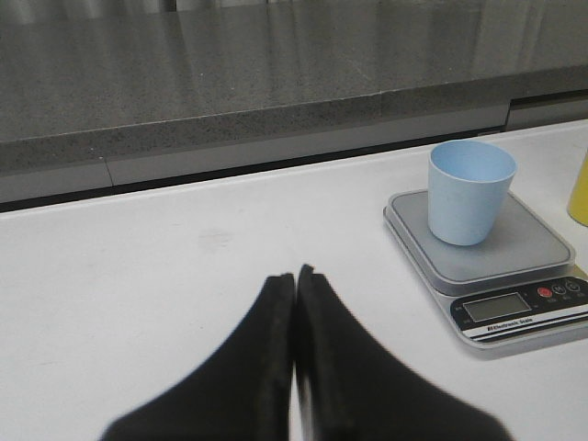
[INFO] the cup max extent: 10.1 cm.
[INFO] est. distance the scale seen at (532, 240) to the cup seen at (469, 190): 10.5 cm.
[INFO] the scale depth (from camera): 44.8 cm.
